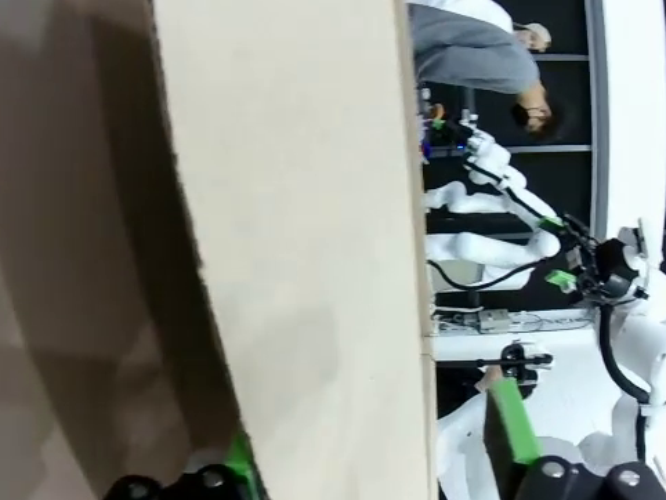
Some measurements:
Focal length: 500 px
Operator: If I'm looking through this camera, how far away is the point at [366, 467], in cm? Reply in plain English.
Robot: In this image, the depth of the point at [366, 467] is roughly 18.2 centimetres.
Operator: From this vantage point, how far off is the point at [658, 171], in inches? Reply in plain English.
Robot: In camera coordinates, the point at [658, 171] has a depth of 156.2 inches.
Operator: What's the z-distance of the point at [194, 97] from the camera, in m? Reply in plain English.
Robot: Relative to the camera, the point at [194, 97] sits at a depth of 0.101 metres.
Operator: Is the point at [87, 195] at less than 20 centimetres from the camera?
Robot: yes
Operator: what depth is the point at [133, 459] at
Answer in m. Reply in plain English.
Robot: The point at [133, 459] appears at a camera distance of 0.162 metres.
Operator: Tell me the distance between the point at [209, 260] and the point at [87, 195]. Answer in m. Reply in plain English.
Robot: The point at [87, 195] lies at a distance from the point at [209, 260] of about 0.073 metres.
